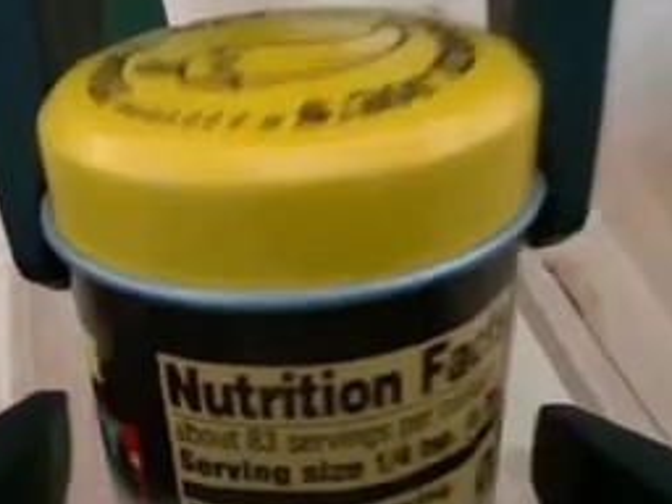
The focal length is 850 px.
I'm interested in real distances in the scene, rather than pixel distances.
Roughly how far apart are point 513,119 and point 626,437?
0.044 m

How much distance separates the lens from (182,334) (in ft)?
0.232

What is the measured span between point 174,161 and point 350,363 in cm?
2.2

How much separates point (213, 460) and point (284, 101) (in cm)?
3.3

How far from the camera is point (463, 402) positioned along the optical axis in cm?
8.0

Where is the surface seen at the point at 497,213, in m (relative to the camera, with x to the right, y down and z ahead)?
(0.013, -0.003, 0.074)

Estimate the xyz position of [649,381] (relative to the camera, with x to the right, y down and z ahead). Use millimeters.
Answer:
(96, 41, 276)

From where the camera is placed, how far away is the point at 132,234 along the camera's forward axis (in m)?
0.069

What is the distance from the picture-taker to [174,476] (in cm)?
8.0

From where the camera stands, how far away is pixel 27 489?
0.084m

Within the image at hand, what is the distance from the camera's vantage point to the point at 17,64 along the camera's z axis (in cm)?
8.9

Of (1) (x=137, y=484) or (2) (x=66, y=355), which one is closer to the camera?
(1) (x=137, y=484)

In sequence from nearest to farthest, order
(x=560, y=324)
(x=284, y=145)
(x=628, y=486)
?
(x=284, y=145) < (x=628, y=486) < (x=560, y=324)

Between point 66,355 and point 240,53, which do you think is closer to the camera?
point 240,53

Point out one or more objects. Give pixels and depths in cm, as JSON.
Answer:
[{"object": "yellow-lid jar", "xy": [284, 360], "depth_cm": 7.1}]

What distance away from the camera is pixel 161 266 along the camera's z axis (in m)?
0.069

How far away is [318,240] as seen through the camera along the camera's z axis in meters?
0.066
